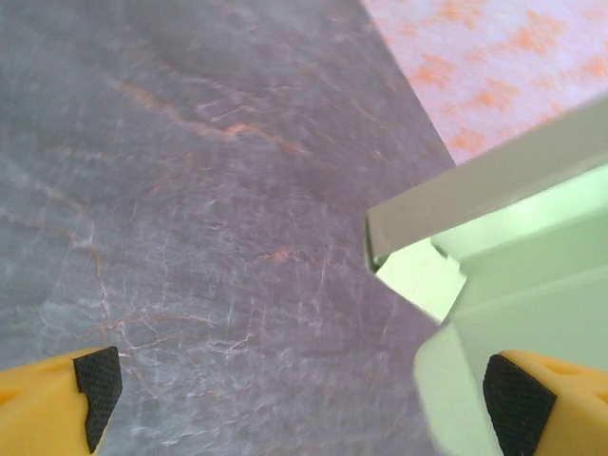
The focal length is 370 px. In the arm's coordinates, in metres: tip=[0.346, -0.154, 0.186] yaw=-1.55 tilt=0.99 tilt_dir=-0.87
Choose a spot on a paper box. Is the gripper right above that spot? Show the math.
Paper box: at (495, 246)
Spot straight below the gripper: (70, 314)
Error right in the picture ≈ 0.214 m
Error up in the picture ≈ 0.037 m
Picture right, in the arm's axes = (cos(yaw), sin(yaw)) = (cos(-1.55), sin(-1.55)) = (0.021, -1.000)
Picture up, in the arm's axes = (-sin(yaw), cos(yaw)) = (1.000, 0.021)
Move = error right × picture right + error up × picture up = 0.214 × (0.021, -1.000) + 0.037 × (1.000, 0.021) = (0.041, -0.213) m
Goal = tip + move = (0.346, -0.154) + (0.041, -0.213) = (0.387, -0.367) m
Length of the move = √(0.041² + (-0.213)²) = 0.217 m
Lined up (within 0.02 m)? 0.217 ≥ 0.02, so no
